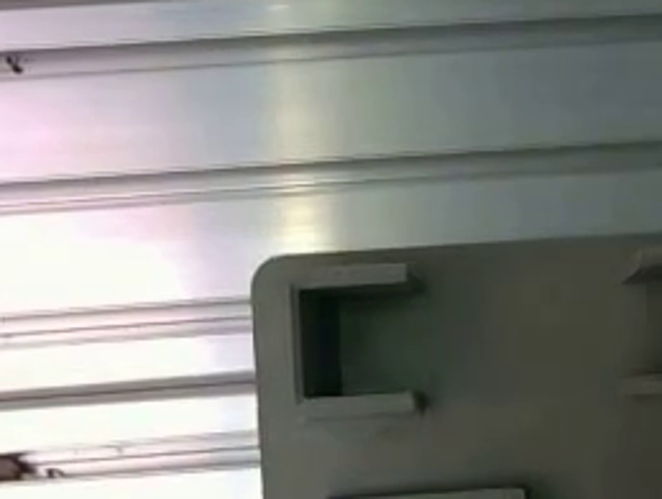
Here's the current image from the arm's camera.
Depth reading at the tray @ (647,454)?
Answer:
0.281 metres
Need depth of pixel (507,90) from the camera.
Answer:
0.307 metres
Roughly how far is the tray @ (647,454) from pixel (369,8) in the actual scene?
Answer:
0.158 metres
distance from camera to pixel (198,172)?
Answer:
0.317 metres
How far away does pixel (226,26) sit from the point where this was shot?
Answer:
0.321 metres
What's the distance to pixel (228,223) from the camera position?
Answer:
0.313 metres
